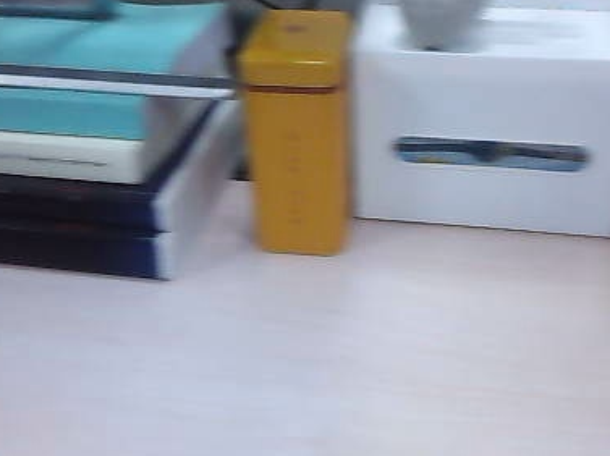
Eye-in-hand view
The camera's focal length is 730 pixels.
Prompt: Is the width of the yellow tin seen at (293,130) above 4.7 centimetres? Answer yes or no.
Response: Yes

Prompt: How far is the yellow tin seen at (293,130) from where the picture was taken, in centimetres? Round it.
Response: About 43 centimetres

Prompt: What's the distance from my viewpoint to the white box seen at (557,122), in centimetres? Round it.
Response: About 44 centimetres

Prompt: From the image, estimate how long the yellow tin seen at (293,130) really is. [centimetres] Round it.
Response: About 15 centimetres

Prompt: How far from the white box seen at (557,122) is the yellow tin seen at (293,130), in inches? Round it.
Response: About 6 inches

